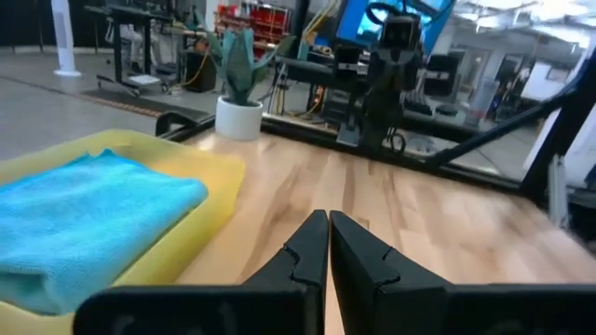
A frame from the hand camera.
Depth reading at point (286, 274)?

0.062 meters or so.

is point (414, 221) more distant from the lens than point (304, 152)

no

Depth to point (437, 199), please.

Roughly 0.557 meters from the viewpoint.

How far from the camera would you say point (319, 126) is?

It's about 0.814 meters away.

